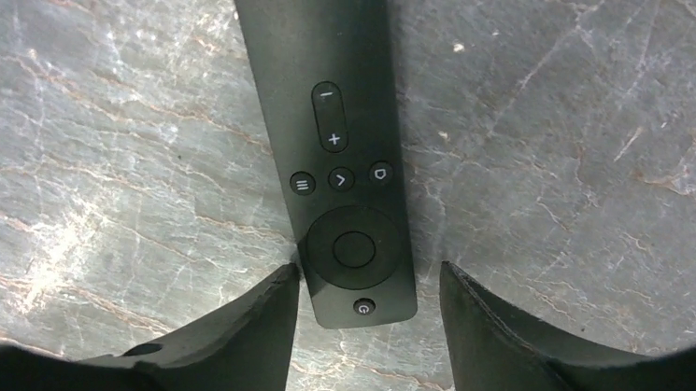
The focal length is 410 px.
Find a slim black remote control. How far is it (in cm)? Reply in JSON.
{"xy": [318, 41], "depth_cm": 10.5}
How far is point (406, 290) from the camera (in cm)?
14.7
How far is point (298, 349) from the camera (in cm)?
17.3
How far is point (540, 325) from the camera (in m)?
0.088
